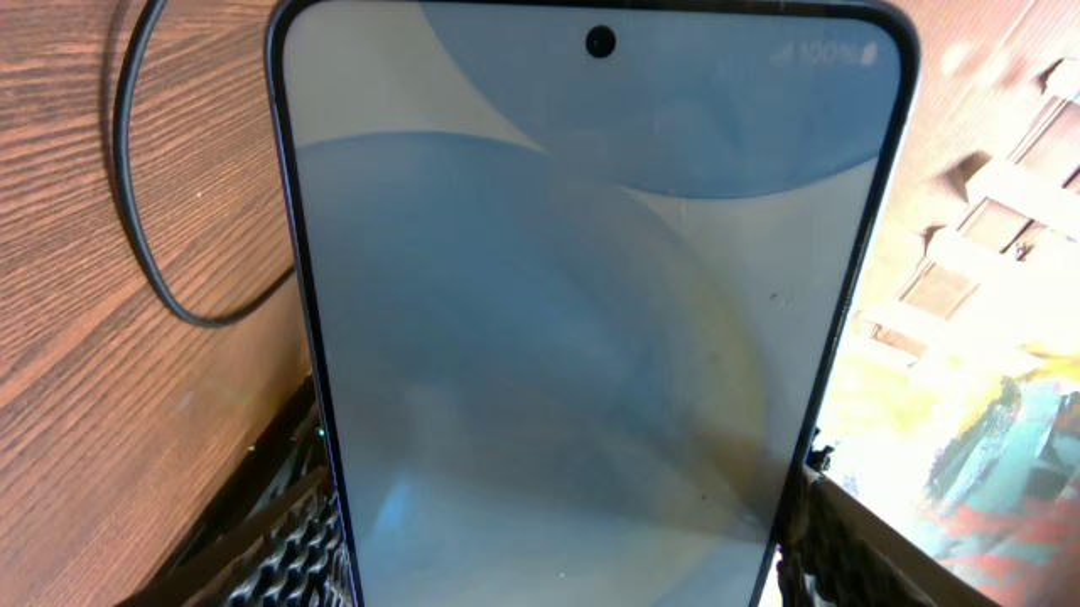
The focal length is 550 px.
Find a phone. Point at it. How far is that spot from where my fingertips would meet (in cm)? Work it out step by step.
Where the fingertips would meet: pixel (536, 498), depth ≈ 9.5 cm
Phone: pixel (586, 171), depth ≈ 7.0 cm
Ahead = object depth - fingertip depth = 7.0 - 9.5 = -2.5 cm
Right of the fingertips ≈ 0.7 cm
Down from the fingertips ≈ -5.1 cm
Distance = sqrt(ahead^2 + right^2 + down^2) = sqrt((-2.5)^2 + 0.7^2 + (-5.1)^2) = 5.7 cm
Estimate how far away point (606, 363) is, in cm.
8.1
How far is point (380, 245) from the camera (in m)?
0.074
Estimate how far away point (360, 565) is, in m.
0.098
